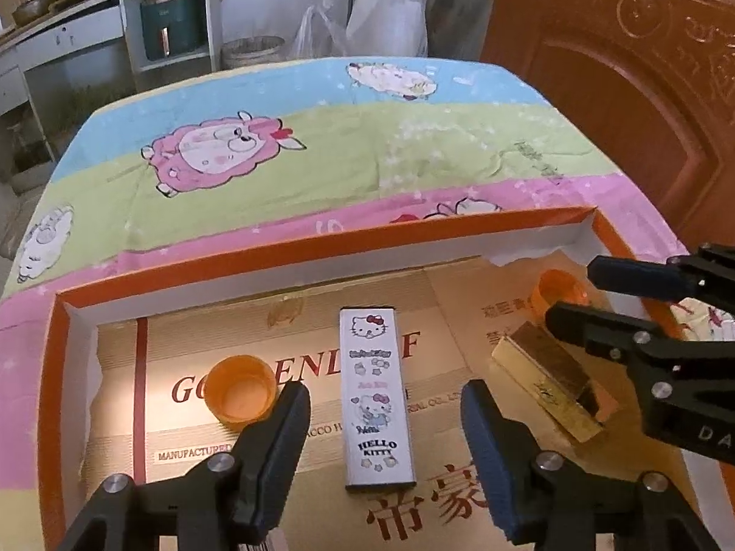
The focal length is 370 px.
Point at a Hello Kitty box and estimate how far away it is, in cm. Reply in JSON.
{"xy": [372, 393], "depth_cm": 13.8}
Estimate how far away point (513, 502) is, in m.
0.068
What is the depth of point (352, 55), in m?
1.120
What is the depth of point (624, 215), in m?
0.259
